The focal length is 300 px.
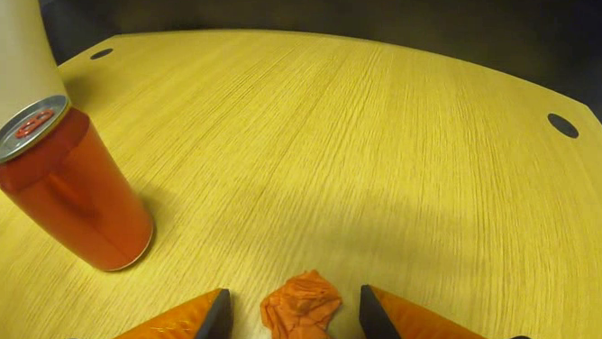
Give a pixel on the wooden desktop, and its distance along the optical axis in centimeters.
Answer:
(349, 142), 23.0 centimeters

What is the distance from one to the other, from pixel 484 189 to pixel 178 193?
0.229 metres

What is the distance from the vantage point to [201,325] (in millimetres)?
101

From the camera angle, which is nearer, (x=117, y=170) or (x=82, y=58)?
(x=117, y=170)

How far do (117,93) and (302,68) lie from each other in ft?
0.774

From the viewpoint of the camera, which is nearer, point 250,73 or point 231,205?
point 231,205

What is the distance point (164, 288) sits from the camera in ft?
0.458

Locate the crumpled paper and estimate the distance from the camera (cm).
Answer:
[299,312], 12.6 cm

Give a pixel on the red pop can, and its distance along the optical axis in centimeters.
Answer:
[74,191], 9.8 centimeters

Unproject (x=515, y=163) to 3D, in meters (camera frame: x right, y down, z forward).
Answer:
(0.198, -0.008, 0.213)

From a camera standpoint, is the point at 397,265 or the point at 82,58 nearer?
the point at 397,265

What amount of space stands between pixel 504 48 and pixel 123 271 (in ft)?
1.789

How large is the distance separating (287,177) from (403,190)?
3.22 inches

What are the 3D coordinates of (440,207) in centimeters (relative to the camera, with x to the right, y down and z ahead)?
(9.6, 2.9, 18.1)

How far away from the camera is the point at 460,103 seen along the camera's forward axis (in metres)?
0.281

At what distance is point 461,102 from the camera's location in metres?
0.283

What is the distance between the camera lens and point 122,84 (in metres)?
0.320

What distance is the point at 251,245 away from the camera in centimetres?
16.3

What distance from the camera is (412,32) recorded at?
0.373m

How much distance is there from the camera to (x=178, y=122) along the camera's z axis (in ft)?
0.821
